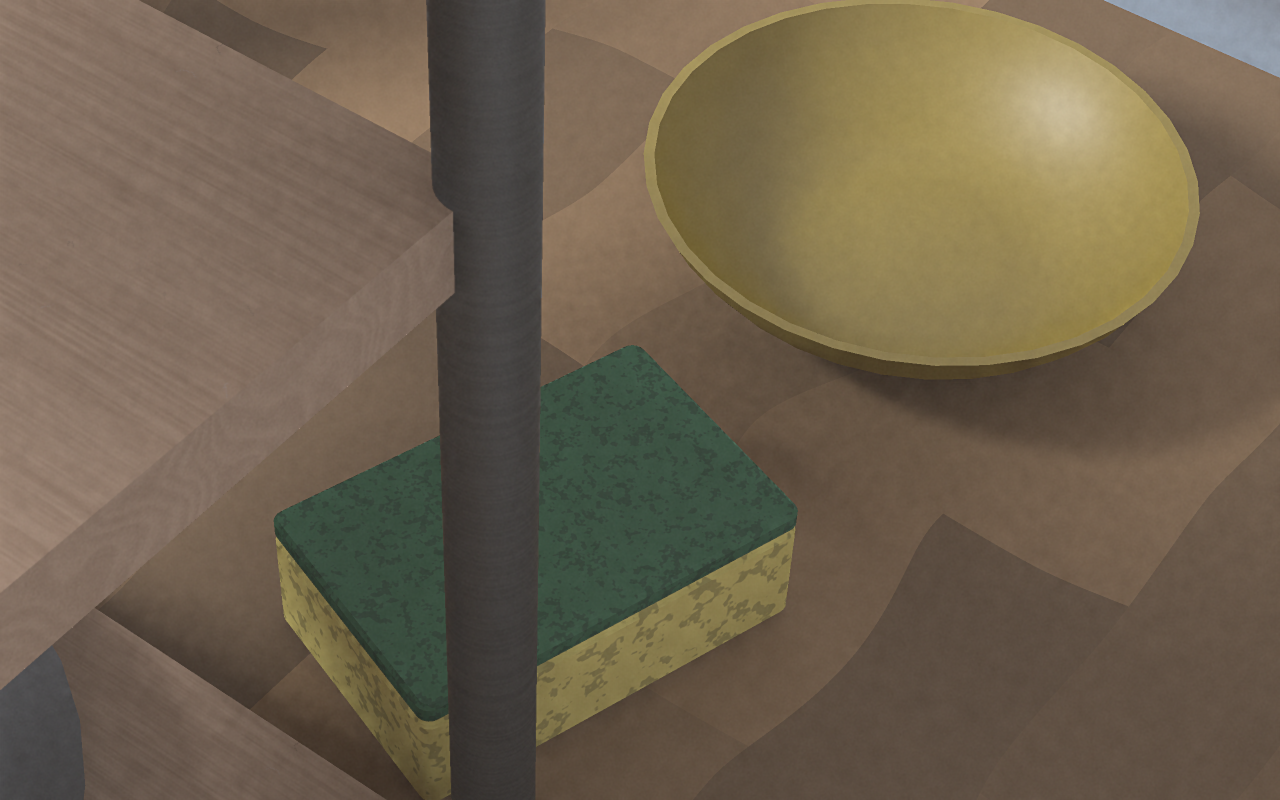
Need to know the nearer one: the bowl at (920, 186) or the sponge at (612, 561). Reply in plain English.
The nearer to the camera, of the bowl at (920, 186) and the sponge at (612, 561), is the sponge.
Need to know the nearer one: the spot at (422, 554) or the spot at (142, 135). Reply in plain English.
The nearer to the camera, of the spot at (422, 554) and the spot at (142, 135), is the spot at (142, 135).
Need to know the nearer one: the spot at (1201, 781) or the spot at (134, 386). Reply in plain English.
The nearer to the camera, of the spot at (1201, 781) and the spot at (134, 386), is the spot at (134, 386).
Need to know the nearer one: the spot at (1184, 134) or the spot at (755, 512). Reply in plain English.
The nearer to the camera, of the spot at (1184, 134) and the spot at (755, 512), is the spot at (755, 512).
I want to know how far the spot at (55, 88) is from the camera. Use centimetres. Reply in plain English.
In camera coordinates, the spot at (55, 88) has a depth of 39.9 centimetres.
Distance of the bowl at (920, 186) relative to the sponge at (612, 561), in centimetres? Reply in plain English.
The actual distance between the sponge at (612, 561) and the bowl at (920, 186) is close to 20.1 centimetres.
